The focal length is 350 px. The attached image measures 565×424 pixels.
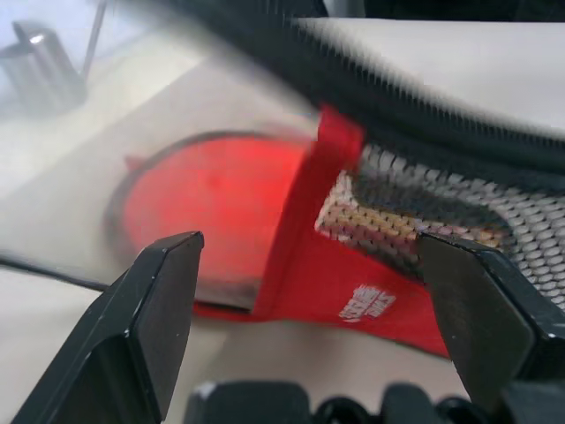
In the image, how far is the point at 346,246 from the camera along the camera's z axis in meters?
0.119

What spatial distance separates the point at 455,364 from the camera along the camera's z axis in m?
0.083

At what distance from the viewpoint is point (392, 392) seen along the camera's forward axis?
5.9 cm

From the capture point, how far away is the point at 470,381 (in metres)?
0.076

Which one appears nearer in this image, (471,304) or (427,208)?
(471,304)

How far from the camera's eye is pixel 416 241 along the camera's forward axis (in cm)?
11.1

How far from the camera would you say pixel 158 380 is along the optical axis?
0.220 feet

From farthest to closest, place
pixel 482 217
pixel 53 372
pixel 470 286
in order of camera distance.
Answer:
1. pixel 482 217
2. pixel 470 286
3. pixel 53 372

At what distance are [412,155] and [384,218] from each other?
0.096ft

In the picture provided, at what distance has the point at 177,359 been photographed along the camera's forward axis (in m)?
0.079

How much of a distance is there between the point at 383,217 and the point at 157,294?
0.242 ft

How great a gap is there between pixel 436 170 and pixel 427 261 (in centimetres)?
2.6

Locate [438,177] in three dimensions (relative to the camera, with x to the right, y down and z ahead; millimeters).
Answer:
(43, -11, 93)

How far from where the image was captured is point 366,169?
9.5 cm

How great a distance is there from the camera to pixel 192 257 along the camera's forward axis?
96 millimetres

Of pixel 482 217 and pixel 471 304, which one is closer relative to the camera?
pixel 471 304

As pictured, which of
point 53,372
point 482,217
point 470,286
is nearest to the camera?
point 53,372

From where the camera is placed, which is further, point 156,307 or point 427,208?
point 427,208

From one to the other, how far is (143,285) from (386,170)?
67 mm

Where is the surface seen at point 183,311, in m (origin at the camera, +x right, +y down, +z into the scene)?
(-0.024, 0.023, 0.084)

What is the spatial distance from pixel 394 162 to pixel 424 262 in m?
0.031

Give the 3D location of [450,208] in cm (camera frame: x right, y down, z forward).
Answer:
(5.1, -0.3, 10.4)
